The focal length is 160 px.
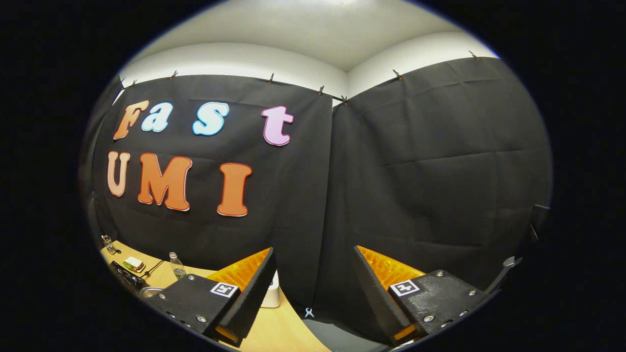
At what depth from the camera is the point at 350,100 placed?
41.85 inches

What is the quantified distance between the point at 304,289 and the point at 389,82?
172.7 cm

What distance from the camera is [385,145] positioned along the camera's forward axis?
794mm

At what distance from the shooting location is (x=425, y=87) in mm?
586

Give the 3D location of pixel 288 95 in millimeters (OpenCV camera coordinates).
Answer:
(-153, -588, 927)

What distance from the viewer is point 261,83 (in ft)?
2.770

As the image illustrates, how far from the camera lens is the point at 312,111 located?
100.7 cm

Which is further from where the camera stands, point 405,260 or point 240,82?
point 240,82

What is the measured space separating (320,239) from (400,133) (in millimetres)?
870

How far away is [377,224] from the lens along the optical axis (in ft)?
2.485

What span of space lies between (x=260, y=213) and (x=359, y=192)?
569 mm

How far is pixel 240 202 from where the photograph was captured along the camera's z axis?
794 mm

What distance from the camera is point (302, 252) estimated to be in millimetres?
951

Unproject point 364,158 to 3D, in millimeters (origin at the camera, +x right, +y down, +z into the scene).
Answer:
(297, -121, 916)

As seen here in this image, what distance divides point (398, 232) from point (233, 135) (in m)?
0.993

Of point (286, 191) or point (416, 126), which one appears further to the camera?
point (286, 191)

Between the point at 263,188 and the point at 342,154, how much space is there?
1.829 ft

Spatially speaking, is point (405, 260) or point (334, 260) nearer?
point (405, 260)

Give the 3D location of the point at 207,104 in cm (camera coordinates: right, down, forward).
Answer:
(-58.2, -47.5, 70.4)

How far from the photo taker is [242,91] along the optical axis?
0.795 metres

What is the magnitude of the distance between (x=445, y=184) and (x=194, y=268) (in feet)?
4.308
